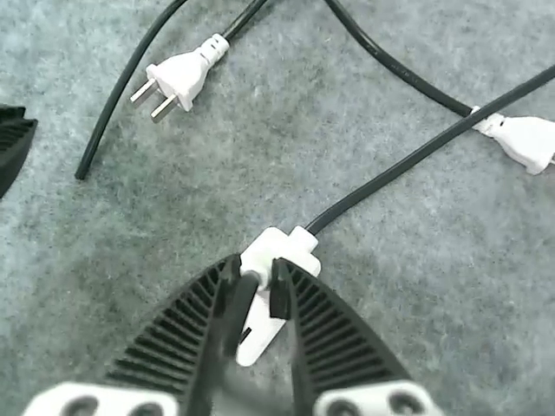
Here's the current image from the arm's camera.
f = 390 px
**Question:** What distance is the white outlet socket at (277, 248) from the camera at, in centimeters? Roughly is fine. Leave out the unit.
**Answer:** 15

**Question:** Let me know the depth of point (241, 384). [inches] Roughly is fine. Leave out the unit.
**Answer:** 6

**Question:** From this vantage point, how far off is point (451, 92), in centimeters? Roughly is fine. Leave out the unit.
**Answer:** 18

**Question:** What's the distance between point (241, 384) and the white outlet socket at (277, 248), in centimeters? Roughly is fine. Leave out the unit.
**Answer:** 6

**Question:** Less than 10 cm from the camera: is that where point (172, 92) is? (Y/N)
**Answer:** N

